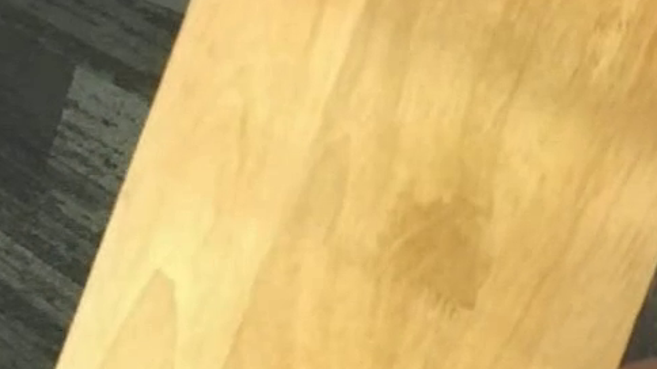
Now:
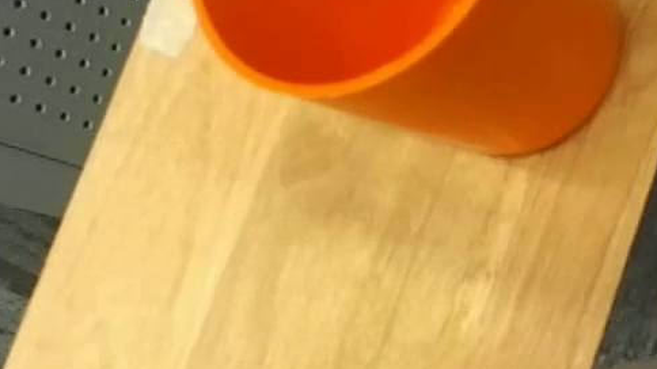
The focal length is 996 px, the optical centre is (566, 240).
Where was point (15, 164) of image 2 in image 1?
out of view
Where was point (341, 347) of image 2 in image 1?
[473, 93]
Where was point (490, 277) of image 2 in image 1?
[622, 26]
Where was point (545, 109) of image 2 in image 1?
out of view
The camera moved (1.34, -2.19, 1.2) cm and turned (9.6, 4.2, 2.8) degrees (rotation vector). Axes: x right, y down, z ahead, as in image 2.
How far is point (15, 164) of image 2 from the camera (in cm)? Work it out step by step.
In image 1: out of view, so can't triangulate
Depth by eye: about 86.0 cm
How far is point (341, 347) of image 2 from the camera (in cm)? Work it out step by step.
In image 1: (473, 93)
Lens distortion: small
Without the rotation = (473, 93) rotated by (-9.6, -4.2, -2.8) degrees = (397, 267)
Parallax in y = 267 - 347 = -80 px
Pixels from centre = 267 - 240 = 27 px
Depth = (focal length * move down - pixels from centre * move ahead) / parallax = (996 * (-2.19) - 27 * 1.2) / (-80) = (-2181.24 - 32.4) / (-80) = -2213.64 / (-80) = 27.7 cm
